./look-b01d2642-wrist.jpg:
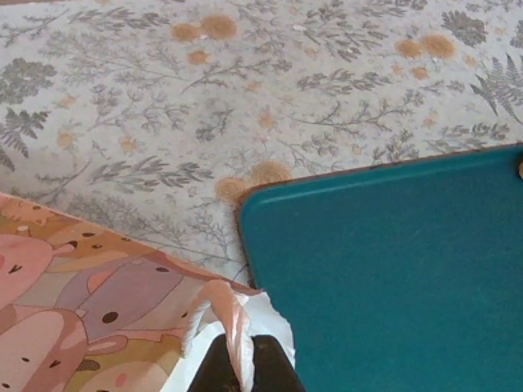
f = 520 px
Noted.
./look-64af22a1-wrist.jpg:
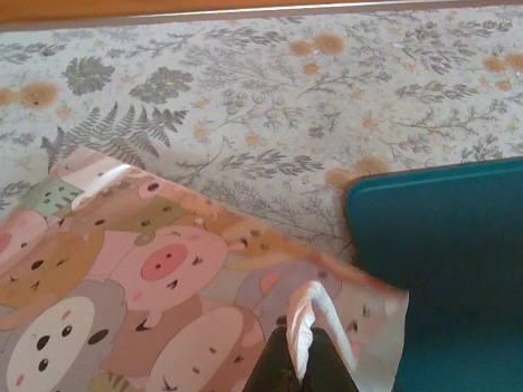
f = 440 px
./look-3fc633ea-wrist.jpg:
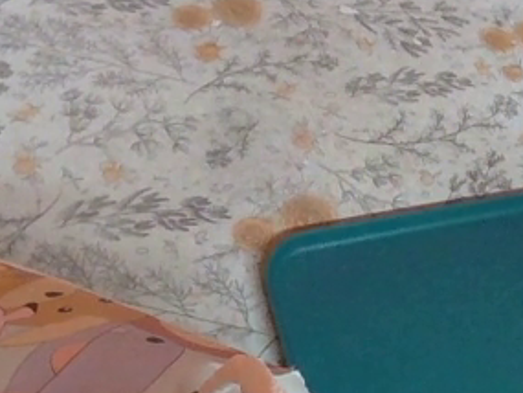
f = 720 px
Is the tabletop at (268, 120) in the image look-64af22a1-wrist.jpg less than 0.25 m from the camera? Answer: no
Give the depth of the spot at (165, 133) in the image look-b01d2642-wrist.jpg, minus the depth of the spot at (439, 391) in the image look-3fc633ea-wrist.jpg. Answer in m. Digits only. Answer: 0.070
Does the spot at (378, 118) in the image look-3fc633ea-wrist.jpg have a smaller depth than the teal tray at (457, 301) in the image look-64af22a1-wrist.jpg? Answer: no
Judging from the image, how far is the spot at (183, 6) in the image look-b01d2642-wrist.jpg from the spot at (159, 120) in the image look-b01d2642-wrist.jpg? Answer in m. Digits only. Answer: 0.168
